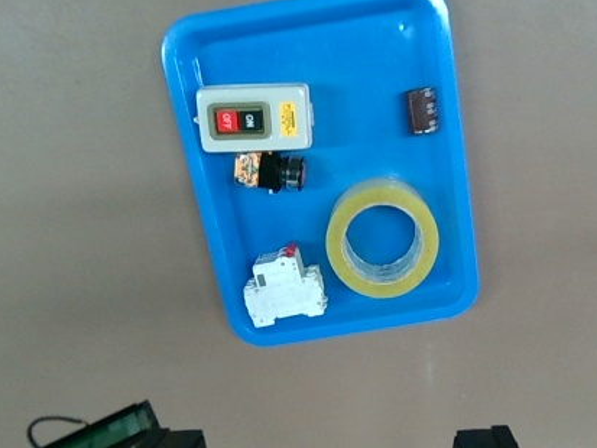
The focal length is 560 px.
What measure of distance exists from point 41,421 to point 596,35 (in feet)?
2.431

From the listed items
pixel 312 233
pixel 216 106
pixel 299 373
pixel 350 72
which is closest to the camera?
pixel 216 106

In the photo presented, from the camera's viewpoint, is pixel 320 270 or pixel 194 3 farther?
pixel 320 270

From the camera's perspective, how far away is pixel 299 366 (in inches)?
25.22

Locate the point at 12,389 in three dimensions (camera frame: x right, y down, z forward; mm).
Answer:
(-329, 192, 680)

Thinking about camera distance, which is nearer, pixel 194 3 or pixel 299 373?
pixel 194 3

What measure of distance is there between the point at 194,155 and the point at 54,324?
0.266 meters

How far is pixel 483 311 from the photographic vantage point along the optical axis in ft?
1.976

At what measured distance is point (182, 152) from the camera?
585 millimetres

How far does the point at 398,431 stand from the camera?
0.653 m

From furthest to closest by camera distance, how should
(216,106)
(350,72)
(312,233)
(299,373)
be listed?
(299,373)
(312,233)
(350,72)
(216,106)

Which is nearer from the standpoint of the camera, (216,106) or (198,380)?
(216,106)

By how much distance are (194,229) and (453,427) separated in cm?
37.9

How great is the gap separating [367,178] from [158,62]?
23.2 centimetres

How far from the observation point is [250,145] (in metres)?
0.523

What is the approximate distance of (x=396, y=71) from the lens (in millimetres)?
542

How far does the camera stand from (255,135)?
51.9 cm

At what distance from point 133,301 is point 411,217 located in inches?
12.53

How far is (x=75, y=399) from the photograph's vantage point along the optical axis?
67.6 cm

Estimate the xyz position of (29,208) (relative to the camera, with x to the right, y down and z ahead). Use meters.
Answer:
(-0.277, -0.015, 0.616)

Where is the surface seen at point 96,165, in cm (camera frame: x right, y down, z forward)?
(-20.3, -5.9, 59.7)

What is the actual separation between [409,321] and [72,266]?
36.6 centimetres

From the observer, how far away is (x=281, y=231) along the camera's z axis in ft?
1.964
